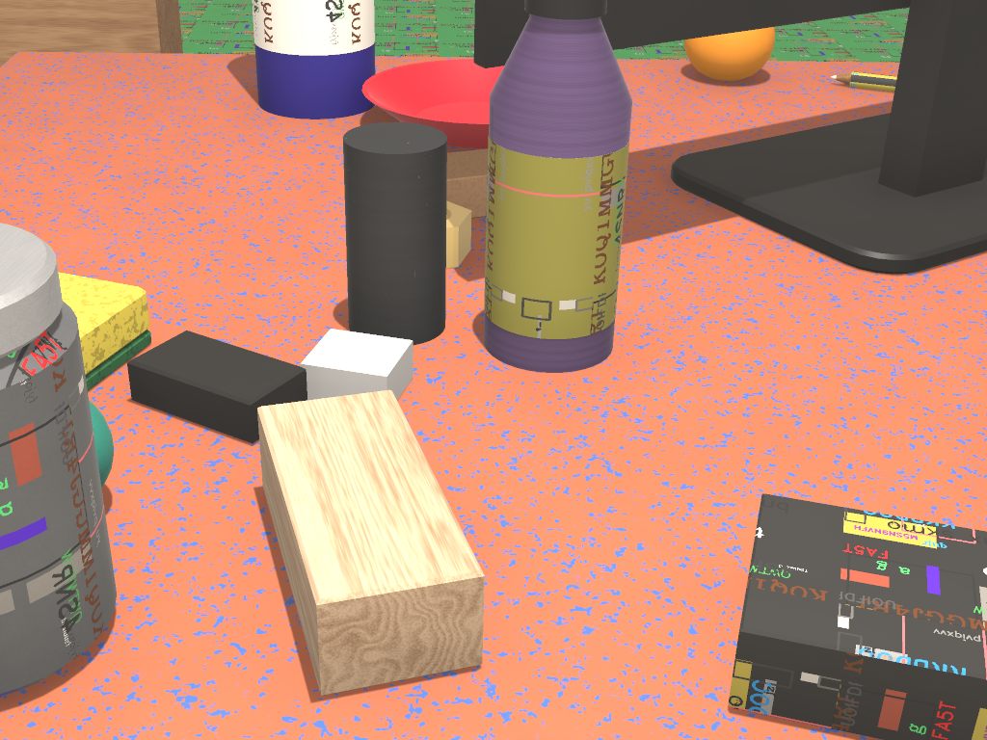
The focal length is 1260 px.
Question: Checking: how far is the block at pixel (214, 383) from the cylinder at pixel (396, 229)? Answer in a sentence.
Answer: The real-world distance between the block at pixel (214, 383) and the cylinder at pixel (396, 229) is approximately 96 millimeters.

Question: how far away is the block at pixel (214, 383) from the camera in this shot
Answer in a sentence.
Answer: The block at pixel (214, 383) appears at a camera distance of 448 millimeters.

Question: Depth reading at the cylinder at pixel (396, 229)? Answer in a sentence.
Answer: The scene depth at the cylinder at pixel (396, 229) is 491 millimeters.

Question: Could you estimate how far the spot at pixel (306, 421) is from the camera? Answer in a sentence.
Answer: The range from the camera to the spot at pixel (306, 421) is 397 millimeters.

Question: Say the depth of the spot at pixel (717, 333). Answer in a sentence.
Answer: The image puts the spot at pixel (717, 333) at a depth of 534 millimeters.

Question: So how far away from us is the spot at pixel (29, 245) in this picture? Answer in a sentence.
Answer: In camera coordinates, the spot at pixel (29, 245) has a depth of 316 millimeters.

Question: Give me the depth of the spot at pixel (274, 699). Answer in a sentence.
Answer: The camera is separated from the spot at pixel (274, 699) by 333 millimeters.

